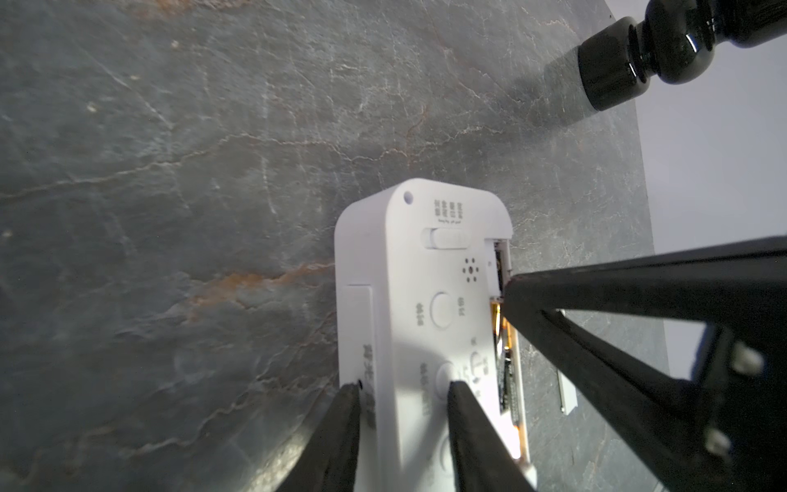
Best lateral move for the gripper to clear the black-and-gold battery located at (505, 374): left.
Sliding the black-and-gold battery located at (505, 374) over to the alarm located at (409, 297) would move it in the image in this vertical direction: up.
